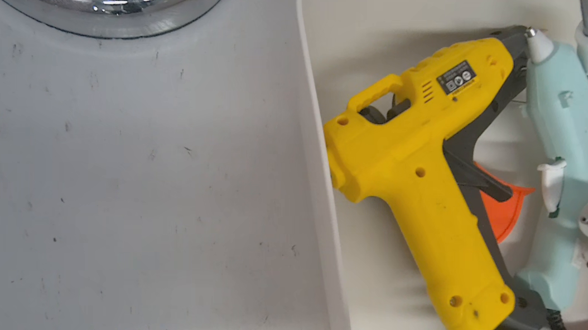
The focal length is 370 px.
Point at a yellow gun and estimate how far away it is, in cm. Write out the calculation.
Location: (400, 157)
Opposite edges: (423, 60), (441, 320)
Apparent size = sqrt((441 - 423)^2 + (320 - 60)^2) = 261 px
True size ≈ 12.3 cm
Depth = focal length * true size / apparent size = 370 * 12.3 / 261 = 17.4 cm
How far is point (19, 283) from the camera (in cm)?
17.6
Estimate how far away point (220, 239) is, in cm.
20.1
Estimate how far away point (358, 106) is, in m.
0.190
